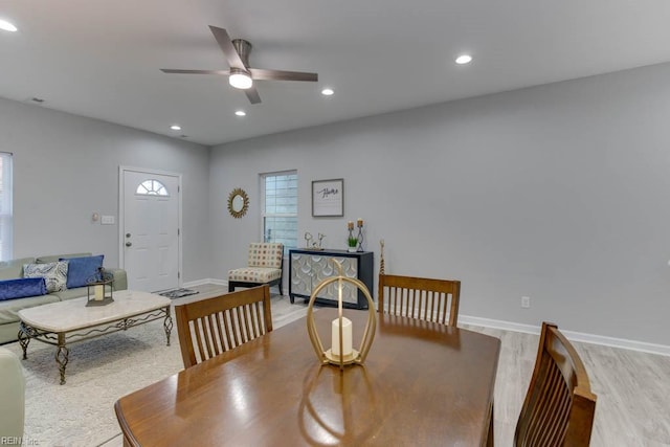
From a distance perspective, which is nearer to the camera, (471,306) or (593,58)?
(593,58)

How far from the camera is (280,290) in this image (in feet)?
16.9

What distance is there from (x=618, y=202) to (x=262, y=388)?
3.73 m

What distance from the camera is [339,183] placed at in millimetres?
4734

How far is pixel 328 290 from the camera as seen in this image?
4.52m

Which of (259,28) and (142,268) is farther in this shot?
(142,268)

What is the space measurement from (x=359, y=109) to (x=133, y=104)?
2.82 metres

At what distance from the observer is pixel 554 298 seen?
3377 millimetres

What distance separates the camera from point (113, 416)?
203cm

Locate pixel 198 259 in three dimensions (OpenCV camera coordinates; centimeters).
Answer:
(-254, 66, 602)

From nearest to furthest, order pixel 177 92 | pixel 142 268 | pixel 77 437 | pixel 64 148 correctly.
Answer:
pixel 77 437
pixel 177 92
pixel 64 148
pixel 142 268

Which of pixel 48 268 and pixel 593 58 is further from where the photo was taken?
pixel 48 268

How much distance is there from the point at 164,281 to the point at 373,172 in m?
3.95

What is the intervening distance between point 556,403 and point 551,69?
3304 mm

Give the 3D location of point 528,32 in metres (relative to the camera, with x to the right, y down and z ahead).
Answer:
(1.49, -1.47, 2.49)

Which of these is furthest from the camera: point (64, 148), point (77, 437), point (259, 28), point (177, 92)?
point (64, 148)

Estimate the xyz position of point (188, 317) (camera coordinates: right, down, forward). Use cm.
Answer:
(-55, 36, 123)

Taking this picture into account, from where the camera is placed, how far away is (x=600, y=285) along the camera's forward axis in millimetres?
3189

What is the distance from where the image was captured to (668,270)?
9.71 ft

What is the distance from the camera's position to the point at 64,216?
4316 mm

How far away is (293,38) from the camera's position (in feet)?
8.41

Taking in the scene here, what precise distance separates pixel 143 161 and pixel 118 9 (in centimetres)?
337

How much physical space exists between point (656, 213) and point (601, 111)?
42.7 inches
